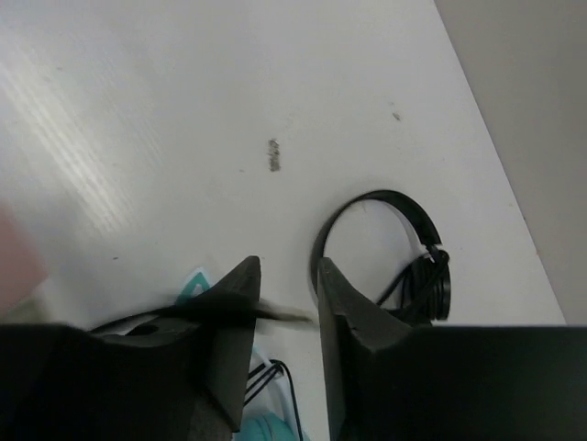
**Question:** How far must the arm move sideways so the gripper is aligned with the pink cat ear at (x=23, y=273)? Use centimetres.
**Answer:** 19 cm left

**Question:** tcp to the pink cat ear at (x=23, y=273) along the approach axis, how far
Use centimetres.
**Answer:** approx. 5 cm

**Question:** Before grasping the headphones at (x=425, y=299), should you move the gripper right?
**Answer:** yes

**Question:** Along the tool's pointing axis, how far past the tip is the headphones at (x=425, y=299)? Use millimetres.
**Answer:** approx. 85 mm

